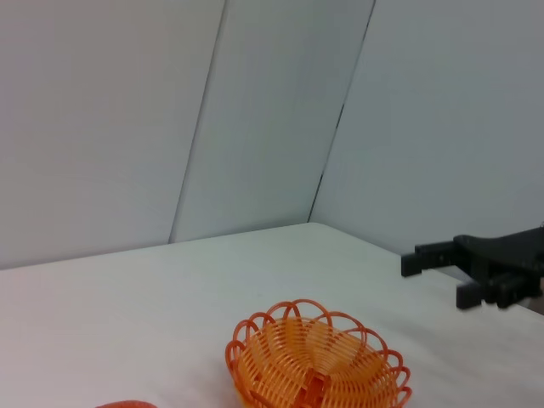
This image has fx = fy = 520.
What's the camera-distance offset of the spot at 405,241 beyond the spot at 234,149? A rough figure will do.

200 mm

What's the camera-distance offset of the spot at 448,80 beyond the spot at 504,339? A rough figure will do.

195 mm

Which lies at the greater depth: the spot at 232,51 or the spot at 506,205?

the spot at 506,205

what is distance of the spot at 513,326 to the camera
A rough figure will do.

685 mm

